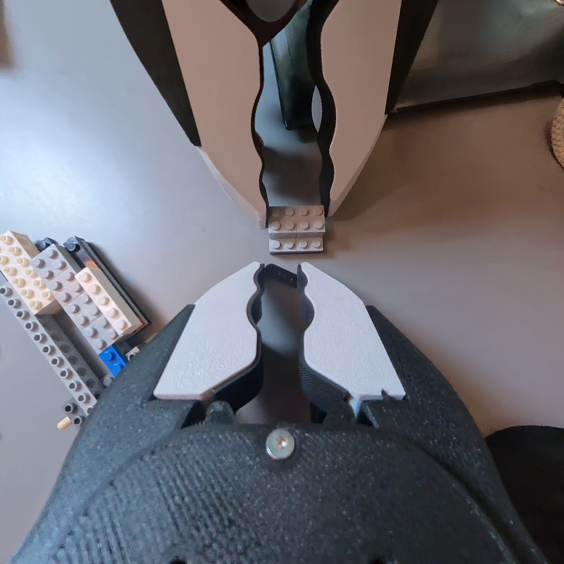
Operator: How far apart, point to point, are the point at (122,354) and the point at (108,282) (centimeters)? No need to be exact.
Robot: 4 centimetres
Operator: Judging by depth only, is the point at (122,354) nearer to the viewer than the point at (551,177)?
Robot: yes
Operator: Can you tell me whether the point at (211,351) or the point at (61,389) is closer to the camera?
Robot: the point at (211,351)
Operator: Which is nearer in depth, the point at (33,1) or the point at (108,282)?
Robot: the point at (108,282)
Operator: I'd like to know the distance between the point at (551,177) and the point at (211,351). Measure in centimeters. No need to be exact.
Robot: 24 centimetres
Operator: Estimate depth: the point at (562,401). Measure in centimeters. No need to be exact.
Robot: 14 centimetres
